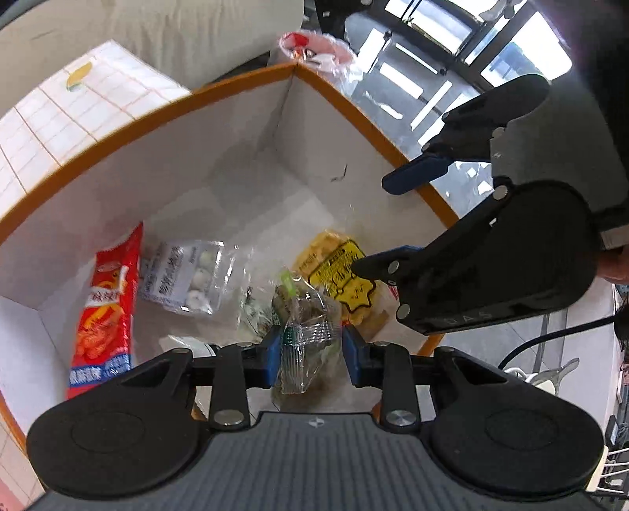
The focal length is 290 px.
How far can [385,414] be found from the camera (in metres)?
0.062

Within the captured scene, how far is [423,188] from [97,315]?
247mm

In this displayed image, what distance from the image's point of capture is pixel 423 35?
1.354 metres

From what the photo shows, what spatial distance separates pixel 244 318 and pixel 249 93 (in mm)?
172

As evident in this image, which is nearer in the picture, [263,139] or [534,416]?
[534,416]

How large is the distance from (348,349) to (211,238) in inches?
6.80

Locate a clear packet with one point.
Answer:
[307, 338]

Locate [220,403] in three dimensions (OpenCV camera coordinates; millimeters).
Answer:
(-24, 36, 66)

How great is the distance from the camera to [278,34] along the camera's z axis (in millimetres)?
675

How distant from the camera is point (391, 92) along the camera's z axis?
150.4cm

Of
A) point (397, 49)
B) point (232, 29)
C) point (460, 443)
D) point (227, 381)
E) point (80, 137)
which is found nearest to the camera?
point (460, 443)

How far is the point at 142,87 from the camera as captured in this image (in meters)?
0.278

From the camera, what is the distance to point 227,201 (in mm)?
262

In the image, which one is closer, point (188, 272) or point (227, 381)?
point (227, 381)

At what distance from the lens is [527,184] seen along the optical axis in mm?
85

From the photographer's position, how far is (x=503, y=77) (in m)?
1.442

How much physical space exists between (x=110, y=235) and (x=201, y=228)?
0.276 ft

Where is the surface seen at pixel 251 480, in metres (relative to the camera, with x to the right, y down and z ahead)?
(-0.012, 0.040, 0.042)
